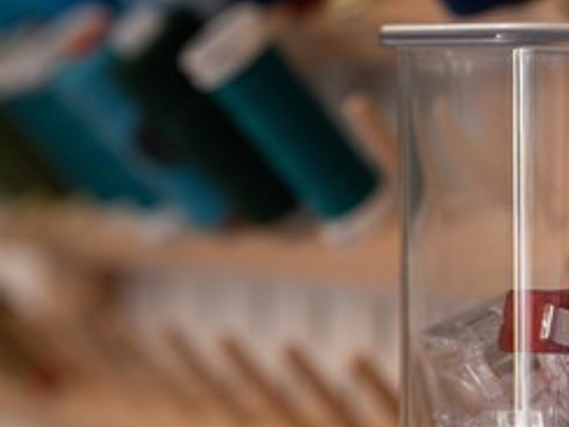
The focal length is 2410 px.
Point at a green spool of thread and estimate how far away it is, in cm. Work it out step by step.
Pixel: (278, 113)
Edges: (208, 24), (357, 208)
Apparent size = √((357 - 208)² + (208 - 24)²) = 237 px
Actual size ≈ 5.6 cm
Depth = focal length · actual size / apparent size = 2410 · 5.6 / 237 = 56.9 cm
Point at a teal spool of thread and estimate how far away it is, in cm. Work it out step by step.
Pixel: (192, 113)
Edges: (124, 17), (274, 220)
Apparent size = √((274 - 124)² + (220 - 17)²) = 252 px
Actual size ≈ 6.3 cm
Depth = focal length · actual size / apparent size = 2410 · 6.3 / 252 = 60.2 cm
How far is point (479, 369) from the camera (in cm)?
40.2
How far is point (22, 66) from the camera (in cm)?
66.9
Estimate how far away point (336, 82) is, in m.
0.665
